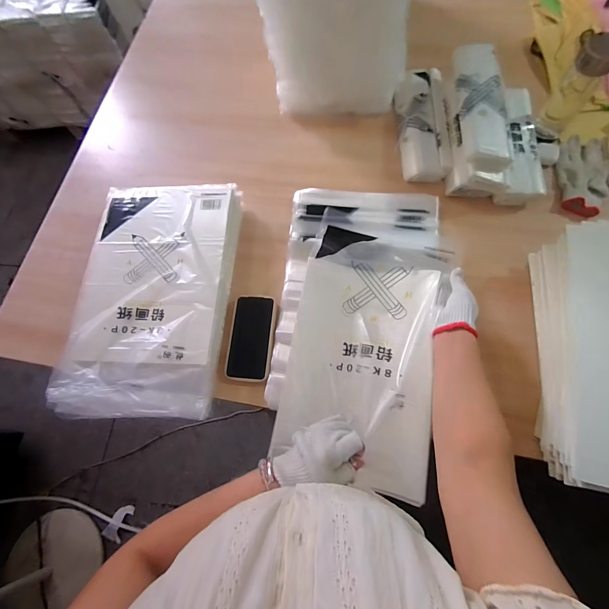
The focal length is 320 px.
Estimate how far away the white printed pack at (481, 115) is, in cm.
65.3
